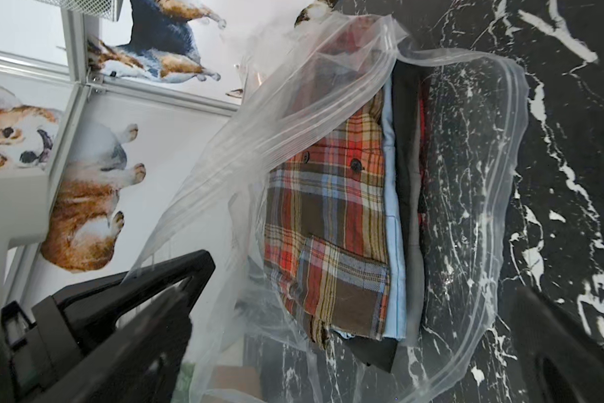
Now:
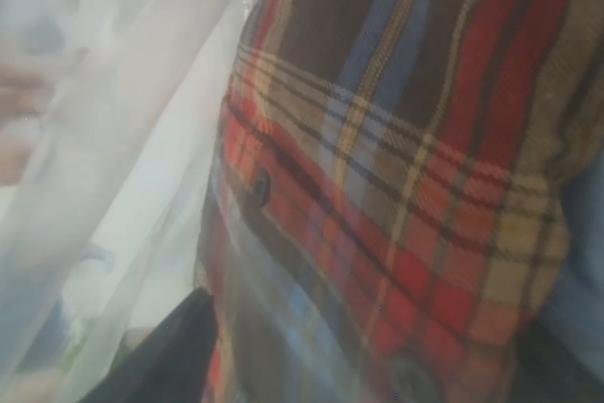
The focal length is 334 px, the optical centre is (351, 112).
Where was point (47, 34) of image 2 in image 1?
[115, 156]
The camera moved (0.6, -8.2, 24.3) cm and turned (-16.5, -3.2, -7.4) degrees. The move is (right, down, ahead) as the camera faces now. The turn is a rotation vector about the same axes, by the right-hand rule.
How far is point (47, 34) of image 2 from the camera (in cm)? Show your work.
In image 1: (115, 156)
Lens distortion: small
With the camera's turn undone = (115, 156) rotated by (16.5, 3.2, 7.4) degrees = (141, 30)
Parallax in x = 141 - 47 = 94 px
Pixels from centre = 141 - 351 = -210 px
Depth = (focal length · move right - pixels from centre · move ahead) / parallax = (334 · 0.6 - (-210) · 24.3) / 94 = (200.4 - (-5103)) / 94 = 5303.4 / 94 = 56.4 cm
